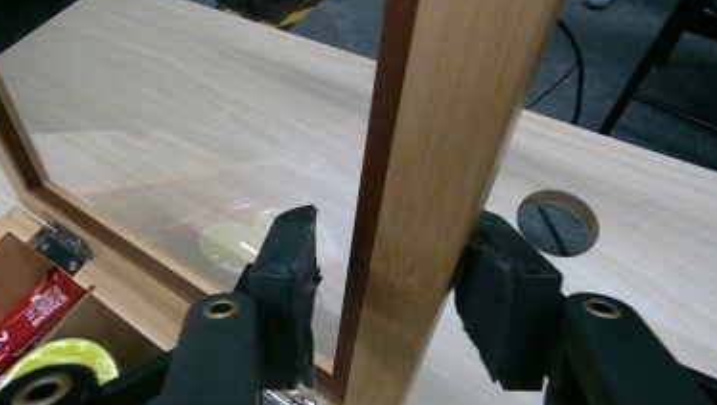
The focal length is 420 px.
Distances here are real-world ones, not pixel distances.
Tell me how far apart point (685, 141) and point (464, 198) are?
1.28 meters

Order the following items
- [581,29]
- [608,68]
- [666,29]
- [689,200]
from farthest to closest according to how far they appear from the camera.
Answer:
[581,29] → [608,68] → [666,29] → [689,200]

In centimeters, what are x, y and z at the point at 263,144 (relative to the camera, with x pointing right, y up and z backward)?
(-7.5, 4.5, -32.6)

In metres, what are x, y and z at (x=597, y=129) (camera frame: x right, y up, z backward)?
(0.622, 0.190, -1.101)

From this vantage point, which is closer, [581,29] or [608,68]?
[608,68]

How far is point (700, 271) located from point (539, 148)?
0.396 feet

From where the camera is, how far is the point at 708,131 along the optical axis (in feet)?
3.49

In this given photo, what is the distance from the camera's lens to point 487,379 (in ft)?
0.74

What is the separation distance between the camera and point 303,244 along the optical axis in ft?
0.27

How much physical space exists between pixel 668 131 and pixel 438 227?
1281 mm

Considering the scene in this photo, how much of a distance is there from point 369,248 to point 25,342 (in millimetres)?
215

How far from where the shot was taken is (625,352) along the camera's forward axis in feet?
0.19

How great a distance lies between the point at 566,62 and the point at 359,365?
4.488 ft

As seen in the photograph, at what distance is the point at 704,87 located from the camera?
1143 millimetres

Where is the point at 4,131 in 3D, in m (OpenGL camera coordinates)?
(-0.162, 0.033, -0.186)

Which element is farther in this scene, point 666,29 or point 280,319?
point 666,29

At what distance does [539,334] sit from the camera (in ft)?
0.24

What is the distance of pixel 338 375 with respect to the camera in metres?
0.12

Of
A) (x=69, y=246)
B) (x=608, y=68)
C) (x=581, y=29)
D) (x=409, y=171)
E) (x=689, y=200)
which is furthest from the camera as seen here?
(x=581, y=29)

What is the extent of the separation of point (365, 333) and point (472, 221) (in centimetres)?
4.0

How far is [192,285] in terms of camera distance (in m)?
0.17

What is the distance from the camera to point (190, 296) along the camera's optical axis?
169mm

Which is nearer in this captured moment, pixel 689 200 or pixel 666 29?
pixel 689 200
